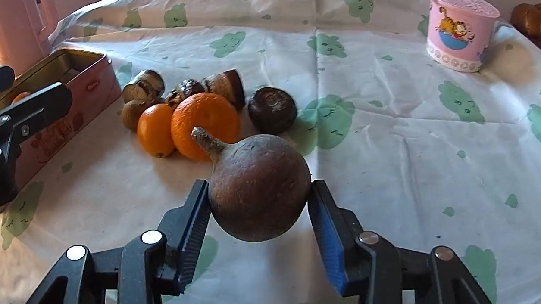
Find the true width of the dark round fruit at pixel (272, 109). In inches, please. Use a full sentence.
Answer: The dark round fruit at pixel (272, 109) measures 1.4 in across.
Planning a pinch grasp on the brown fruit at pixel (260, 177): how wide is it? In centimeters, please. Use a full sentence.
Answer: The width of the brown fruit at pixel (260, 177) is 4.0 cm.
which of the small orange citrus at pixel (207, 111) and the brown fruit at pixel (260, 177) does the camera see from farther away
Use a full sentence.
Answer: Comparing the small orange citrus at pixel (207, 111) with the brown fruit at pixel (260, 177), the object at greater depth is the small orange citrus.
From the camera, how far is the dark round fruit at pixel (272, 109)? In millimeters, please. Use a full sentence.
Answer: The depth of the dark round fruit at pixel (272, 109) is 190 mm.
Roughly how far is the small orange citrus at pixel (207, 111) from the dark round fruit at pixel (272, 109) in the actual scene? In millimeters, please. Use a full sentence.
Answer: Measured in 3D, the distance from the small orange citrus at pixel (207, 111) to the dark round fruit at pixel (272, 109) is 48 mm.
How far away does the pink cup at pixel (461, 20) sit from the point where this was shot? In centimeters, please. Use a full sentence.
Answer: The pink cup at pixel (461, 20) sits 21.5 cm from the camera.
